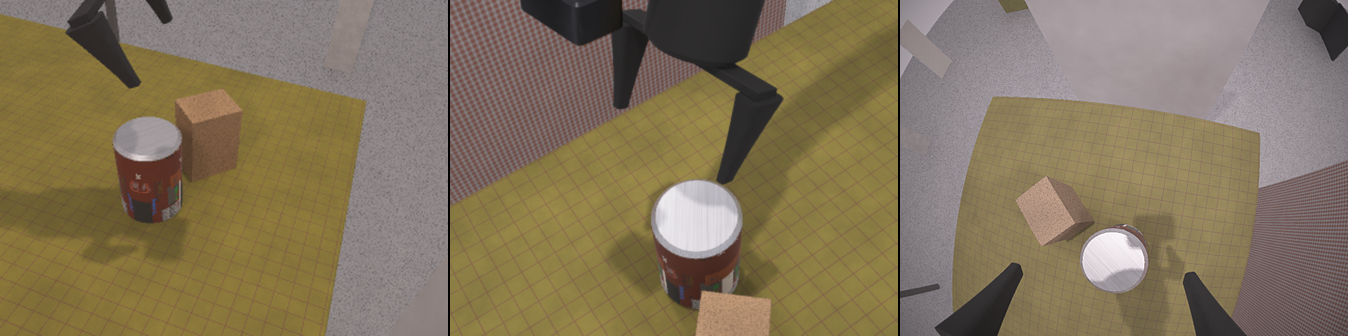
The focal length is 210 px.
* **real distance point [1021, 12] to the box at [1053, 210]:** 2.709 m
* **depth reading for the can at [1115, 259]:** 0.206 m
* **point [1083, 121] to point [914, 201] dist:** 2.412 m
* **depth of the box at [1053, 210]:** 0.234 m
